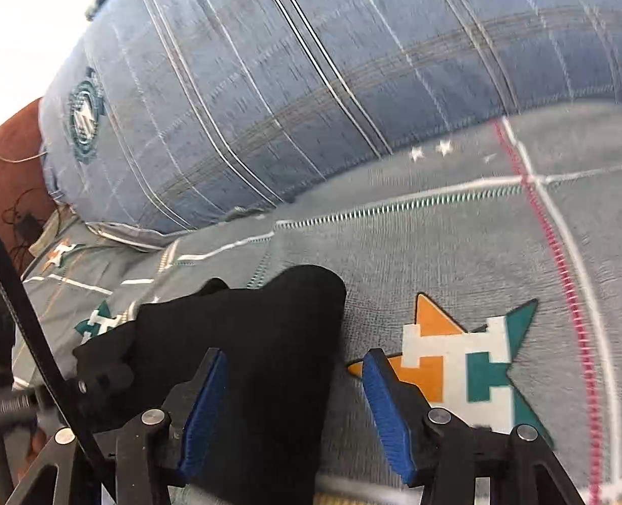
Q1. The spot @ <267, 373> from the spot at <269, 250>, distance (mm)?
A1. 162 mm

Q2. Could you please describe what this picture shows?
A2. A gripper with blue-padded fingers is above a grey sheet patterned with stars and stripes, with a piece of black cloth lying on it and a blue striped, denim-look fabric item behind.

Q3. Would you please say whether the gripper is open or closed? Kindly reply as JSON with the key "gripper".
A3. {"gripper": "open"}

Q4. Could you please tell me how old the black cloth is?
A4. Can't tell from the photo.

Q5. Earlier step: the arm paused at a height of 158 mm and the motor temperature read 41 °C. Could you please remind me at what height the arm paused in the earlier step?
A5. The arm paused at a height of 158 mm.

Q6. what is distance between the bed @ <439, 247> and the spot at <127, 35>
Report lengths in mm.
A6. 481 mm

